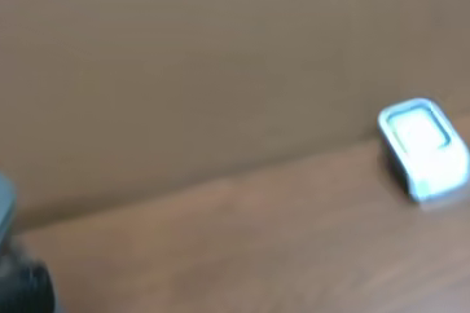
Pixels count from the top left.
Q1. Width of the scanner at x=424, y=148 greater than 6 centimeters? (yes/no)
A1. Yes.

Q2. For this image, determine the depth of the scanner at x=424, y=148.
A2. 60.7 centimeters.

